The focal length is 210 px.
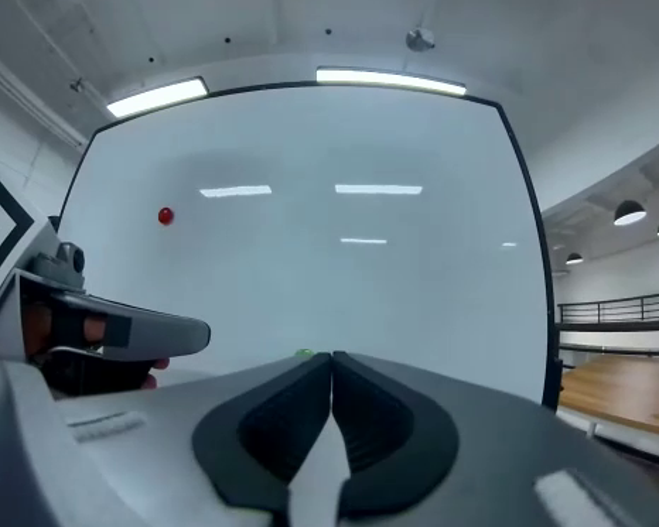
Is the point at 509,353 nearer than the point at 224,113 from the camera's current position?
Yes

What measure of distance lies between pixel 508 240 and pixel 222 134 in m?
0.550

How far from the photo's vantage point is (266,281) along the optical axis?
0.973 ft

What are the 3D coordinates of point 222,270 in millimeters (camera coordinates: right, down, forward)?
(-160, 12, 302)

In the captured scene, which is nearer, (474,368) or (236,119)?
(474,368)

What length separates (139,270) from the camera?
0.306 m

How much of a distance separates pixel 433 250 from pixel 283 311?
0.757ft

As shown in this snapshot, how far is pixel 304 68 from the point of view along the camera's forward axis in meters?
1.667

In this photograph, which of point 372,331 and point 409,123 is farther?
point 409,123

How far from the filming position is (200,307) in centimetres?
29.4

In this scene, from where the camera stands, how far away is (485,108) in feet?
1.118

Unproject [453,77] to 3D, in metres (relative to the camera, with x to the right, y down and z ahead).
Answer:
(1.358, -1.992, 1.624)

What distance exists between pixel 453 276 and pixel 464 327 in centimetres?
7.6

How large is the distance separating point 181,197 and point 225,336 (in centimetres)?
25.4

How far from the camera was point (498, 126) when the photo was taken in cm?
33.1

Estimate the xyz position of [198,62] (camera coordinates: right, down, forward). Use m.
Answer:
(-1.416, -2.117, 1.496)

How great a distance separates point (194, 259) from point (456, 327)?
1.330ft

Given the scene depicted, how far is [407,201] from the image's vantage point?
308 millimetres

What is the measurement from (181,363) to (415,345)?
34.6 centimetres

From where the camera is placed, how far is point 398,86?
0.355m

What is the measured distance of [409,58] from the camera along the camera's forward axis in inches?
58.38
